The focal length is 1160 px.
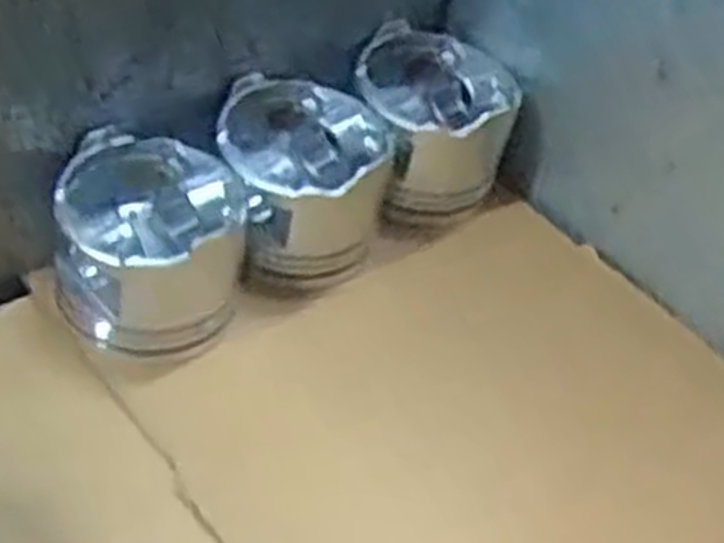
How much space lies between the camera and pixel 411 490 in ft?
2.037

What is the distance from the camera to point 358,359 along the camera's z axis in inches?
26.91

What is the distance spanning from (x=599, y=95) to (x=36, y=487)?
1.362 ft

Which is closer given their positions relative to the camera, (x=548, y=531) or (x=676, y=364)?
(x=548, y=531)

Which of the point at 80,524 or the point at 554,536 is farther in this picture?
the point at 554,536

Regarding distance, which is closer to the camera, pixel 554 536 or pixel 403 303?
pixel 554 536

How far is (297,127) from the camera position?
0.737 m

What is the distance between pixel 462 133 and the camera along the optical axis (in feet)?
2.375

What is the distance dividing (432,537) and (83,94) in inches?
11.84

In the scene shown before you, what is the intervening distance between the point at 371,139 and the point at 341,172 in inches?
1.29

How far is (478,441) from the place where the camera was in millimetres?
658

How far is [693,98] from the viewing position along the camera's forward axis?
686 millimetres

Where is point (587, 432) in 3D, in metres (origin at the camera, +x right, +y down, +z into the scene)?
(0.126, 0.090, 0.674)

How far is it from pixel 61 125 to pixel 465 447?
0.941 feet

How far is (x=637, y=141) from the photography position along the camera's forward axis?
0.730 metres

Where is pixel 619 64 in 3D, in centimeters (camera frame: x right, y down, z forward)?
(15.6, -12.7, 71.6)

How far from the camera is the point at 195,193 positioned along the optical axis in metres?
0.647

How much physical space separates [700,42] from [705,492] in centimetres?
24.8

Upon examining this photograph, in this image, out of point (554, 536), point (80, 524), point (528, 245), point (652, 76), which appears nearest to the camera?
point (80, 524)

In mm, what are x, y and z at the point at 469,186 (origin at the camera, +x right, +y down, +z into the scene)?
(69, -56, 757)

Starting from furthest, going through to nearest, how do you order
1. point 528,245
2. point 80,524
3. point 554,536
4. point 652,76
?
point 528,245, point 652,76, point 554,536, point 80,524

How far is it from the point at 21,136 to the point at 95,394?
0.147m

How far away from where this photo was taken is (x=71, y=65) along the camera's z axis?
608 mm
